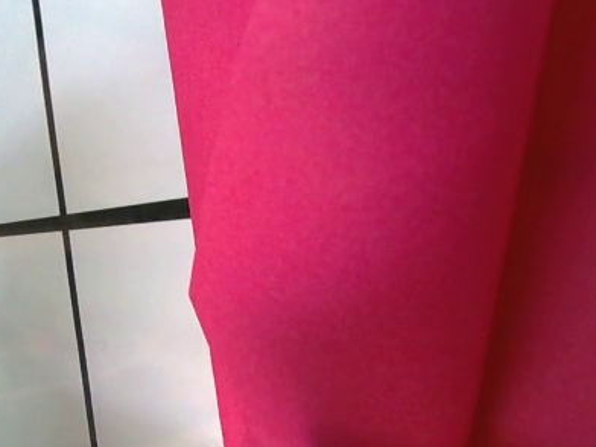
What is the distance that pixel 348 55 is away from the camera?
74 mm

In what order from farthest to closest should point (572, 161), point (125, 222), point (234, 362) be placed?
point (125, 222) → point (234, 362) → point (572, 161)

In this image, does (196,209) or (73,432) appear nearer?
(196,209)

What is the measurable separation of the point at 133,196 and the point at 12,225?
6.9 cm

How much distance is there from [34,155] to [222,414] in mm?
93

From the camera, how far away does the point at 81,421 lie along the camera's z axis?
6.19 inches

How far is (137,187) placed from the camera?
0.414ft

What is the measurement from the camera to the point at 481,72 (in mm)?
65

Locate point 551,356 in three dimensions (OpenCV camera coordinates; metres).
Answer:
(0.028, 0.015, 0.066)

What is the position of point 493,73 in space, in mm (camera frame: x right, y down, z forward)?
(20, -16, 65)

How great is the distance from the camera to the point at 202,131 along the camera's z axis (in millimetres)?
102

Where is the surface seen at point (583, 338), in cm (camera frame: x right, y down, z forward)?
(3.1, 1.2, 6.3)

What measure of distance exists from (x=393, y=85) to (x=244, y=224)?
0.106 feet

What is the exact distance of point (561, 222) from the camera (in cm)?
6.4

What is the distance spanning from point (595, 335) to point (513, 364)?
10 millimetres

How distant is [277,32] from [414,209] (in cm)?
3.0

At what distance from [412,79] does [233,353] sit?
53 mm

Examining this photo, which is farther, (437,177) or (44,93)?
(44,93)

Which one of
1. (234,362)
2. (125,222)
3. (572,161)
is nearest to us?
(572,161)

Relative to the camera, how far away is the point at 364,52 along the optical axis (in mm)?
72

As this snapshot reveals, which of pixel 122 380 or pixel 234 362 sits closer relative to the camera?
pixel 234 362

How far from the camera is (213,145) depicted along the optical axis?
9.6cm

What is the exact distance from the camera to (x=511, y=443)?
0.227 feet
